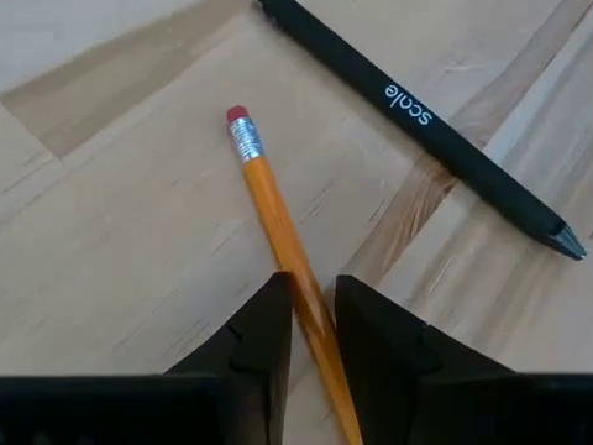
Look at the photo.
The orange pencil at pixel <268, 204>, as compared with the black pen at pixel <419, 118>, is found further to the left in the image.
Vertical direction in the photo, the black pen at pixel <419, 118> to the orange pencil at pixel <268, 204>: down.
